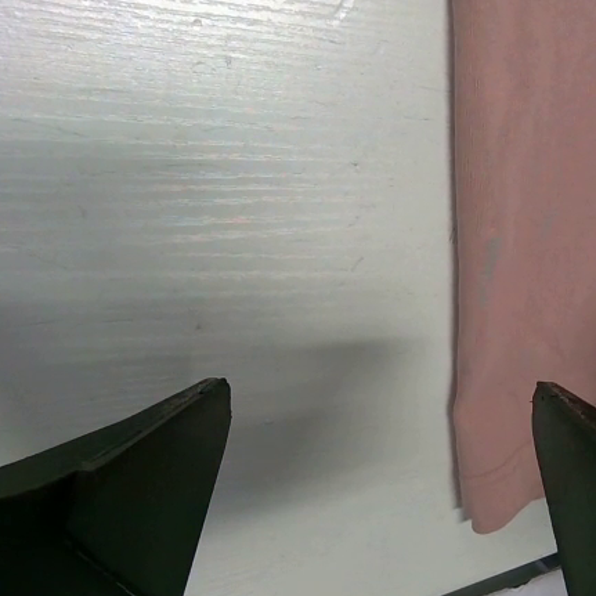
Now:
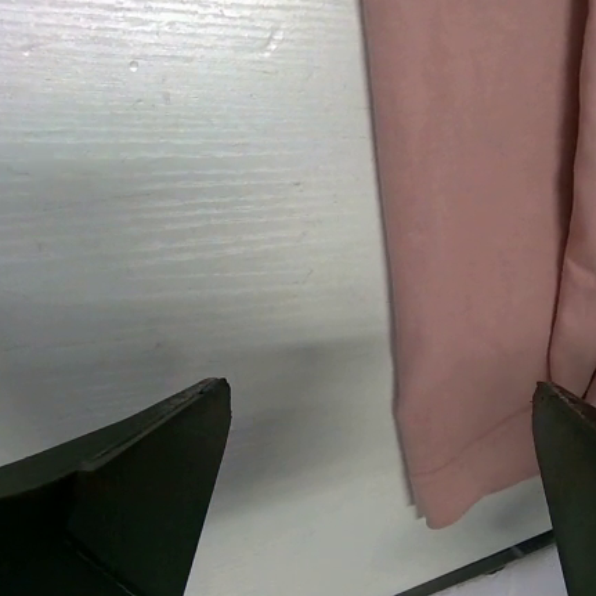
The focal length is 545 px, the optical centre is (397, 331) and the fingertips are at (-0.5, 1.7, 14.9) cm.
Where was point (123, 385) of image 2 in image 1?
[160, 367]
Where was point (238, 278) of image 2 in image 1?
[286, 261]
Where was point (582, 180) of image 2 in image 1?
out of view
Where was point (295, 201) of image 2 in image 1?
[350, 182]
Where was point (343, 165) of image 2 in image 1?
[403, 147]
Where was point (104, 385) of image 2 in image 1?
[140, 366]
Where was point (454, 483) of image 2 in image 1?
[504, 486]
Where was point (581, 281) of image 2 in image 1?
out of view
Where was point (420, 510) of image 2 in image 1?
[467, 514]
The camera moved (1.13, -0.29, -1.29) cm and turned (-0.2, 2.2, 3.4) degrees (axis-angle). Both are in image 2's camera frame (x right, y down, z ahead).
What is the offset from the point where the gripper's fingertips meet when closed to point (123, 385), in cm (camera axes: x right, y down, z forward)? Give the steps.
Same point in image 1: (160, 367)
Lens distortion: small, but there's too little parallax to triangulate reliably
Estimated depth ≈ 18.6 cm
Right of the camera = (x - centre x) · depth / focal length = (123 - 397) · 18.6 / 545 = -9.4 cm
Down from the camera = (y - centre y) · depth / focal length = (385 - 331) · 18.6 / 545 = 1.8 cm
Offset = (right, down, depth) - fingertips = (-9.4, 1.8, 18.6) - (-0.5, 1.7, 14.9) = (-8.9, 0.1, 3.7) cm
If I closed now, would that point be between the fingertips? no
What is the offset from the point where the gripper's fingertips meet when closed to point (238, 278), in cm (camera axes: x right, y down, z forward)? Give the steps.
Same point in image 1: (286, 261)
Lens distortion: small
Without the rotation = (286, 261) rotated by (0.2, -2.2, -3.4) degrees = (260, 266)
Shift in x = 260 - 238 = 22 px
Pixels from centre = 260 - 397 = -137 px
Depth = (focal length · move right - pixels from centre · move ahead) / shift = (545 · 1.13 - (-137) · (-1.29)) / 22 = (615.85 - 176.73) / 22 = 439.12 / 22 = 20.0 cm
Right of the camera = (x - centre x) · depth / focal length = (238 - 397) · 20.0 / 545 = -5.8 cm
Down from the camera = (y - centre y) · depth / focal length = (278 - 331) · 20.0 / 545 = -1.9 cm
Offset = (right, down, depth) - fingertips = (-5.8, -1.9, 20.0) - (-0.5, 1.7, 14.9) = (-5.3, -3.6, 5.1) cm
If I closed now, would that point be between the fingertips? no
